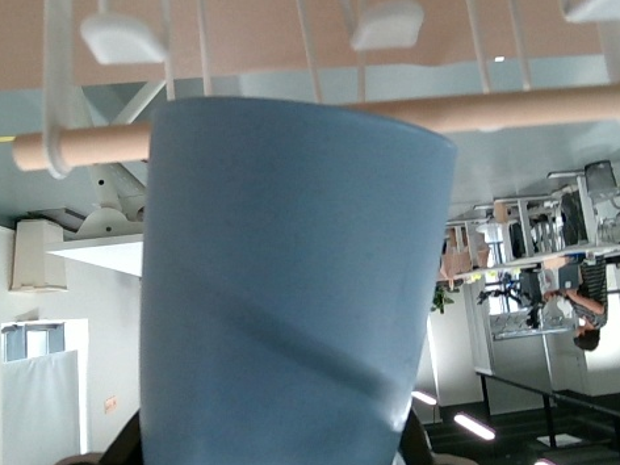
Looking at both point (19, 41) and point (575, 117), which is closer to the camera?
point (575, 117)

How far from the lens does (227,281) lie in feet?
0.30

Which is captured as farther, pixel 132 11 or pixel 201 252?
pixel 132 11

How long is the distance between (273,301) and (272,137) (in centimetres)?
2.9

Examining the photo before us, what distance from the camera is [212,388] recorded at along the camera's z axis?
9.6cm

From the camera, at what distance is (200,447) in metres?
0.10

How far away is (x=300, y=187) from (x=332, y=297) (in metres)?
0.02

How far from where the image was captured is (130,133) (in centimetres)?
18.5

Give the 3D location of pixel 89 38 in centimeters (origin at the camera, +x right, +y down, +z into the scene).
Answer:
(-6.2, -5.4, 14.1)

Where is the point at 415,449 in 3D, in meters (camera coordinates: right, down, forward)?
(0.026, 0.053, 0.124)

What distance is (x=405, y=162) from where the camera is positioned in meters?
0.09

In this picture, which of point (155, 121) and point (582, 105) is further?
point (582, 105)

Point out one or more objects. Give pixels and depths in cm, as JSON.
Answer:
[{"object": "wooden dowel", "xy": [516, 109], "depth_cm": 19.1}, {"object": "light-blue cup", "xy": [294, 326], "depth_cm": 9.2}, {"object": "rack", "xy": [386, 25], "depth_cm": 18.6}]

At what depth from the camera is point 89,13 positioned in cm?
37.1

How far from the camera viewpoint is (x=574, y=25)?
471 millimetres

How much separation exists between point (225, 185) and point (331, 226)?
0.02 m

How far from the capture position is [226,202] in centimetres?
8.7

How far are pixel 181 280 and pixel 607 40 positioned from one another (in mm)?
189
